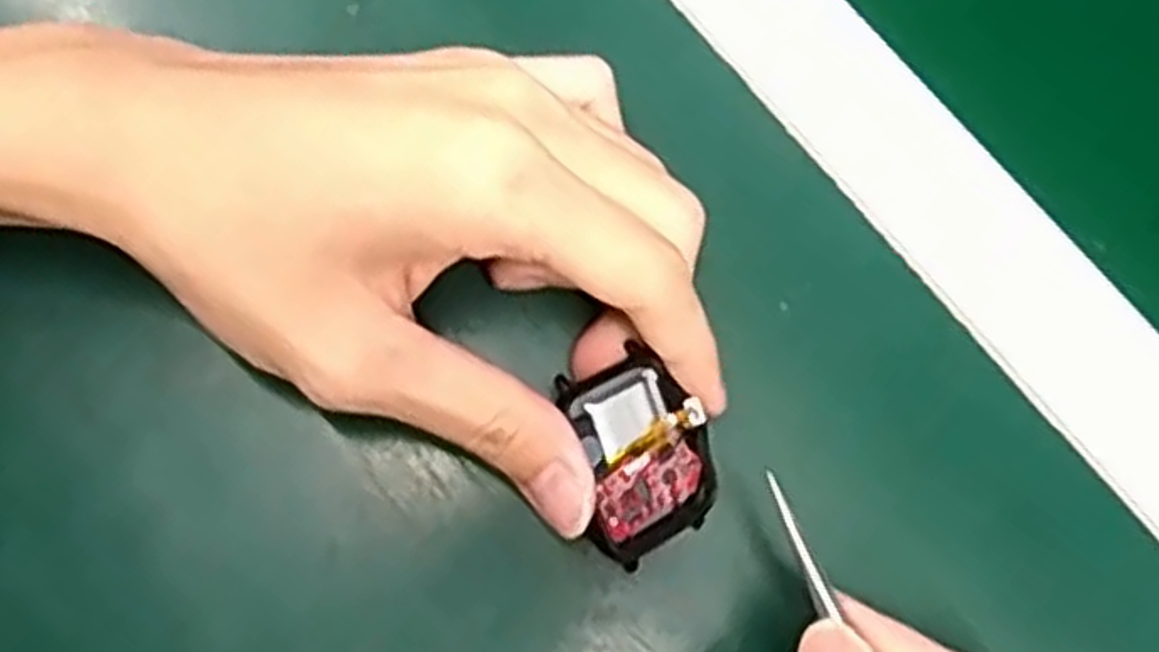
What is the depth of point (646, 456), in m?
0.264
